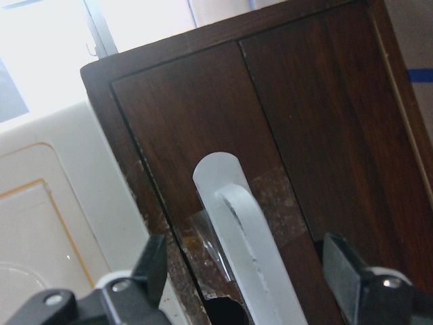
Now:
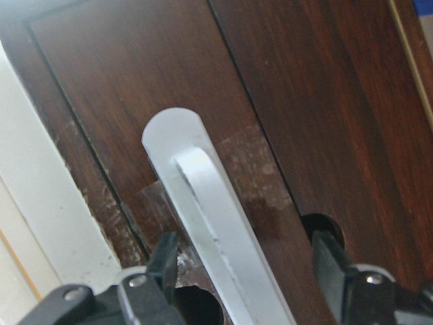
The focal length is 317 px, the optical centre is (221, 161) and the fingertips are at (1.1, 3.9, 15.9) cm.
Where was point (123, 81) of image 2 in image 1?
[180, 130]
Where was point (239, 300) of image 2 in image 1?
[268, 310]
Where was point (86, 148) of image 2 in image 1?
[149, 182]
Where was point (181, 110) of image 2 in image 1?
[224, 154]
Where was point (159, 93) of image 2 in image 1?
[207, 140]
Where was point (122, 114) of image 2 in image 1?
[178, 156]
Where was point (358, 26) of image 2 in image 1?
[363, 89]
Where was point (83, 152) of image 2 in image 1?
[146, 185]
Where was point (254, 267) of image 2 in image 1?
[282, 282]
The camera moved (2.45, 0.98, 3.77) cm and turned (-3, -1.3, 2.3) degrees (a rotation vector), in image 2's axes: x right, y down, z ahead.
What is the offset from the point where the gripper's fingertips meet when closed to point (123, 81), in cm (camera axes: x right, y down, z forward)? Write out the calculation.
Same point in image 1: (180, 130)
Lens distortion: small
Corrected for the turn = (180, 130) rotated by (3, 1.3, -2.3) degrees = (186, 115)
Disparity in x = 186 - 123 = 63 px
Pixels from centre = 186 - 221 = -35 px
Depth = (focal length * move right - pixels from centre * move ahead) / disparity = (317 * 2.45 - (-35) * 3.77) / 63 = (776.65 - (-131.95)) / 63 = 908.6 / 63 = 14.4 cm
Right of the camera = (x - centre x) * depth / focal length = (123 - 221) * 14.4 / 317 = -4.5 cm
Down from the camera = (y - centre y) * depth / focal length = (81 - 161) * 14.4 / 317 = -3.6 cm
From the fingertips = (right, down, depth) - fingertips = (-4.5, -3.6, 14.4) - (1.1, 3.9, 15.9) = (-5.6, -7.5, -1.5) cm
Between the fingers? no
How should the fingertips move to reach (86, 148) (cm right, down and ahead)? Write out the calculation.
Same point in image 1: (149, 182)
Lens distortion: small
Corrected for the turn = (149, 182) rotated by (3, 1.3, -2.3) degrees = (157, 168)
Disparity in x = 157 - 86 = 71 px
Pixels from centre = 157 - 221 = -64 px
Depth = (focal length * move right - pixels from centre * move ahead) / disparity = (317 * 2.45 - (-64) * 3.77) / 71 = (776.65 - (-241.28)) / 71 = 1017.93 / 71 = 14.3 cm
Right of the camera = (x - centre x) * depth / focal length = (86 - 221) * 14.3 / 317 = -6.1 cm
Down from the camera = (y - centre y) * depth / focal length = (148 - 161) * 14.3 / 317 = -0.6 cm
From the fingertips = (right, down, depth) - fingertips = (-6.1, -0.6, 14.3) - (1.1, 3.9, 15.9) = (-7.2, -4.5, -1.6) cm
Between the fingers? no
